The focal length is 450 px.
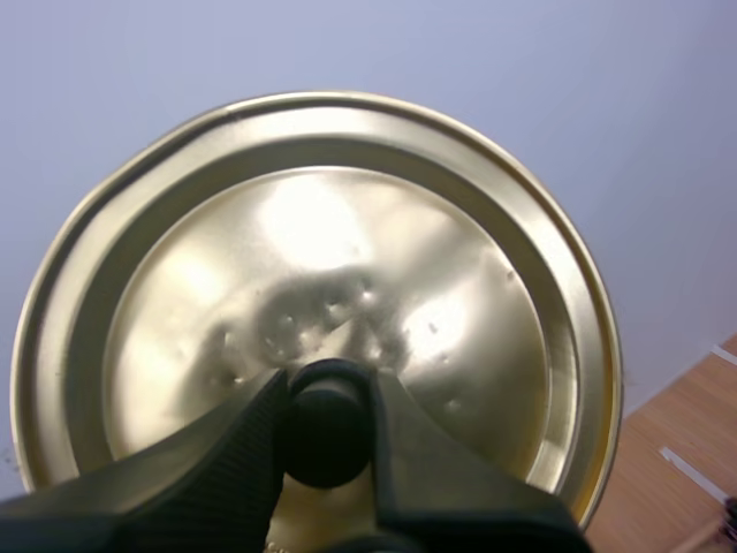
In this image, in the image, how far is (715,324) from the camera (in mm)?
534

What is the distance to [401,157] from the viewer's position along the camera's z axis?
0.455ft

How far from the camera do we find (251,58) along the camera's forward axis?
0.28 m

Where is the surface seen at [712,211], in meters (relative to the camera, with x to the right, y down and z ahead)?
(0.347, -0.060, 0.457)

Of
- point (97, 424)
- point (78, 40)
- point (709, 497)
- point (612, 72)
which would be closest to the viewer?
point (97, 424)

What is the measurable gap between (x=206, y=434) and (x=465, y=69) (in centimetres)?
31.3

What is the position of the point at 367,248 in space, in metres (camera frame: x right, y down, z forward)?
(-0.002, -0.007, 0.142)

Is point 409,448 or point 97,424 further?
point 97,424

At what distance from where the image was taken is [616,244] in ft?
1.42

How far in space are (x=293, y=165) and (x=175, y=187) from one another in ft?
0.12

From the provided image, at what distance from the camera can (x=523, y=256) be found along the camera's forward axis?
14.0cm

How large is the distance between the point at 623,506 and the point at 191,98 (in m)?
0.65

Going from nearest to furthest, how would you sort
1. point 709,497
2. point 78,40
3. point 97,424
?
point 97,424, point 78,40, point 709,497

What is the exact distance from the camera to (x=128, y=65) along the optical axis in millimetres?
259

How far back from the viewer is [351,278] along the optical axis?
0.465 ft

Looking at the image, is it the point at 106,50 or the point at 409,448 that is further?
the point at 106,50

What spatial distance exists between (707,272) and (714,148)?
5.65 inches

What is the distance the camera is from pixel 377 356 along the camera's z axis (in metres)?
0.14

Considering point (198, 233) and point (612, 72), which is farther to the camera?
point (612, 72)

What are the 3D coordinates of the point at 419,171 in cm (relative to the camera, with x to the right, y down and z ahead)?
(1.4, -3.1, 14.0)

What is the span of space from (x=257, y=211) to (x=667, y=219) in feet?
1.46

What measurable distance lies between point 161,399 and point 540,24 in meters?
0.35

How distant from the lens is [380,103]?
0.14 meters
